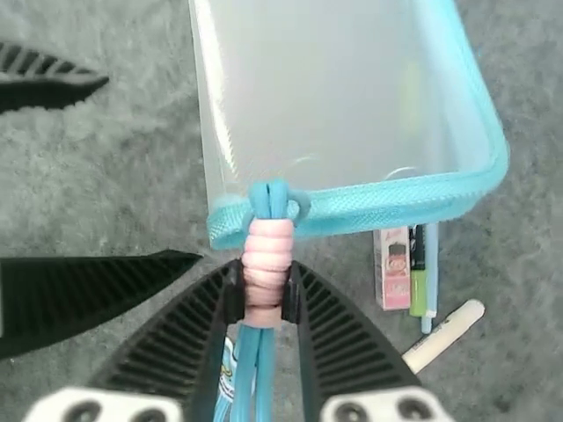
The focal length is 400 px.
The camera is separated from the pouch at 334,87 by 22cm.
Going straight from the stationery at 405,264 to the white stick at 444,338 covers 5cm.
Seen from the camera, the white stick at 444,338 lies at a depth of 23cm.
The estimated distance from the pouch at 334,87 to point 174,382 is 18cm.
The stationery at 405,264 has a depth from the camera of 22cm.
The Euclidean distance from point 201,374 to point 267,97 measures 17cm.
Point 219,141 appears at a camera distance of 22cm.
